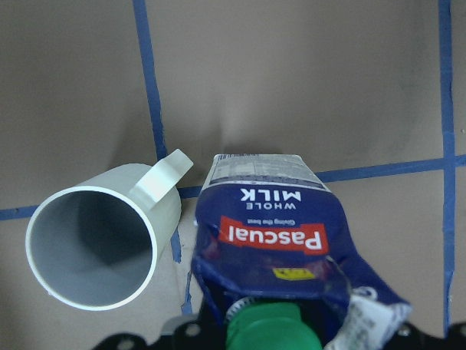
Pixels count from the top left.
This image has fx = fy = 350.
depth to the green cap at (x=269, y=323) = 4.5 inches
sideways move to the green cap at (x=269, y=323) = left 0.2 inches
